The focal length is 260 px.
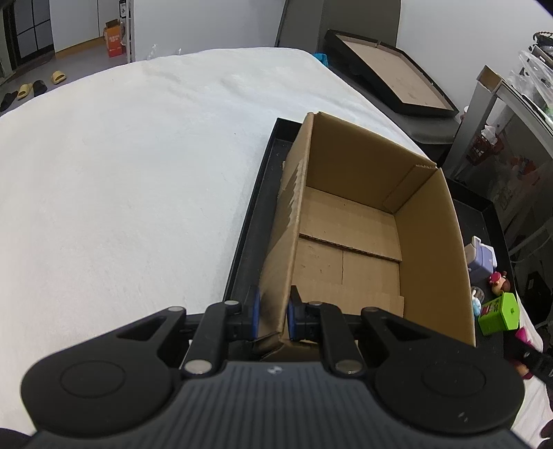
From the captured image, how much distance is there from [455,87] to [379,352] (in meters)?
0.943

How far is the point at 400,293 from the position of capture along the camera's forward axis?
224mm

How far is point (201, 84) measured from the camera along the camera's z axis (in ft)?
1.258

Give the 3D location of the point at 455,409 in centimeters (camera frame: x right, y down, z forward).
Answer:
(4.1, 4.0, 3.6)

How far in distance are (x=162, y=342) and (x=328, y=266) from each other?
6.96 inches

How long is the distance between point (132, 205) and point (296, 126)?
21.2 cm

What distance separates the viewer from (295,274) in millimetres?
212

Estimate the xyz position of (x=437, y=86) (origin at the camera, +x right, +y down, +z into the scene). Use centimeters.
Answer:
(57.0, -49.9, 65.6)

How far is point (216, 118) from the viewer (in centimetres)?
33.3

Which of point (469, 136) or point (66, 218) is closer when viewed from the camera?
point (66, 218)

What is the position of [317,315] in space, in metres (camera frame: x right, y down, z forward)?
(0.018, 0.034, 0.099)

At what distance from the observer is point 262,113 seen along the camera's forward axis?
360 millimetres

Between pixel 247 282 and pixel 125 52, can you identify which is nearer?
pixel 247 282

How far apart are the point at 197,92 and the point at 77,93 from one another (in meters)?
0.254

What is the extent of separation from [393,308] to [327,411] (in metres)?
0.193

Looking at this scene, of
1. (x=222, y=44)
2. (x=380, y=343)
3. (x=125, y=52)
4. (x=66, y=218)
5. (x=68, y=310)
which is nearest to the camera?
(x=380, y=343)

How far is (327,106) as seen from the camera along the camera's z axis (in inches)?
16.13

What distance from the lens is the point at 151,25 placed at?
2.862 feet

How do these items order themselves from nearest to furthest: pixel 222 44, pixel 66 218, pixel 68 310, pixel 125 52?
pixel 68 310 < pixel 66 218 < pixel 222 44 < pixel 125 52

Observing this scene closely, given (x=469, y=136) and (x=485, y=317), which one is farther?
(x=469, y=136)

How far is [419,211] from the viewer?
8.86 inches

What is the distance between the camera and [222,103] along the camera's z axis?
0.360 metres

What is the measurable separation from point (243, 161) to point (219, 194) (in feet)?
0.190
